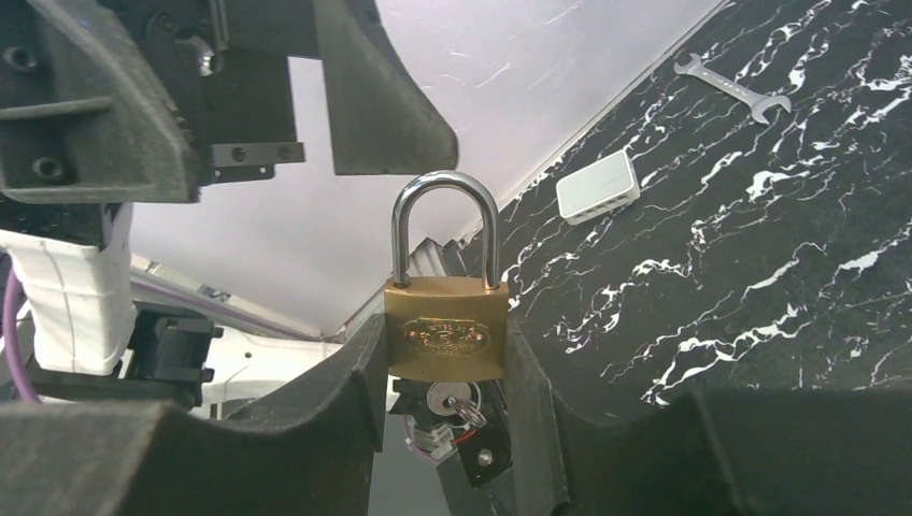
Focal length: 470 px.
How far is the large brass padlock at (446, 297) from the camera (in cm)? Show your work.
Actual size ≈ 6.2 cm
Edge pixels: (446, 171), (446, 381)
Apparent size = 381 - 171 = 210 px
Depth = focal length × actual size / apparent size = 470 × 6.2 / 210 = 13.9 cm
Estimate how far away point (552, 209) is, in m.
0.68
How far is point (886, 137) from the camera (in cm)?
44.1
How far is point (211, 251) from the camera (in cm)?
71.7
